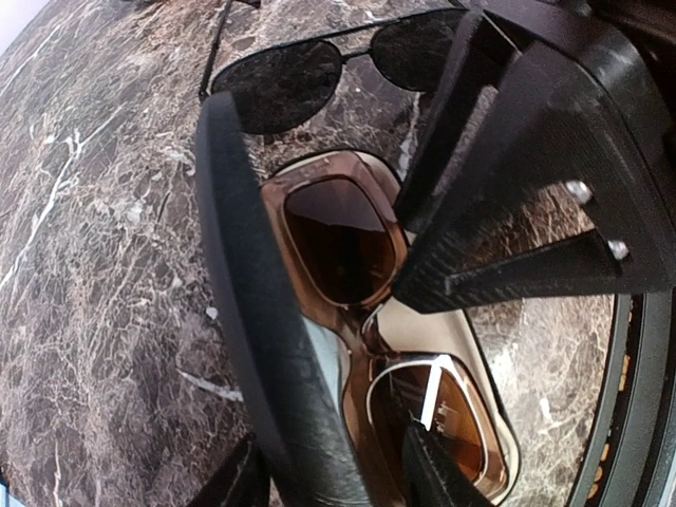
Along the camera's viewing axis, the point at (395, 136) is 17 centimetres out.
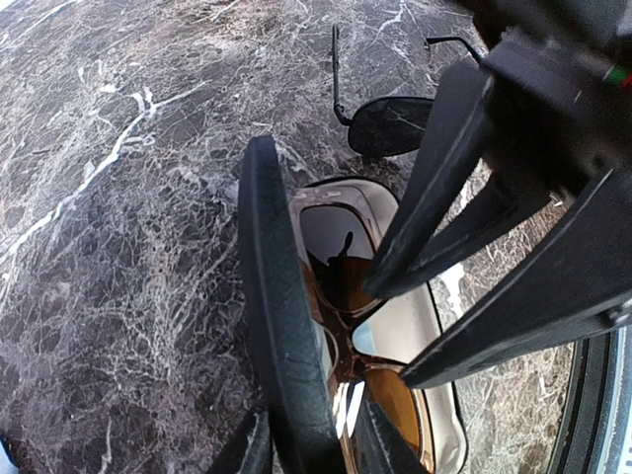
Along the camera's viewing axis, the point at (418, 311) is 15 centimetres out.
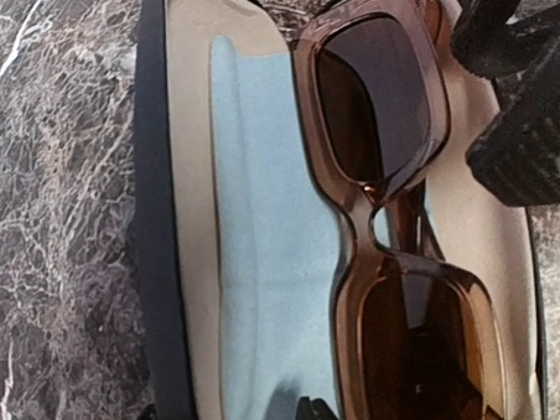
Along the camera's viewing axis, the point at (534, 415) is 11 centimetres out.
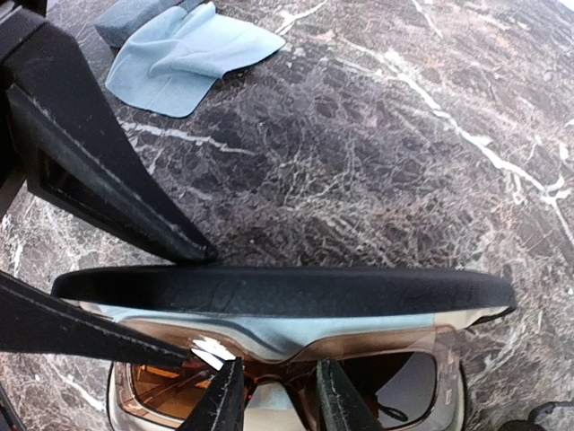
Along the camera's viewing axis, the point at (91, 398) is 13 centimetres out.
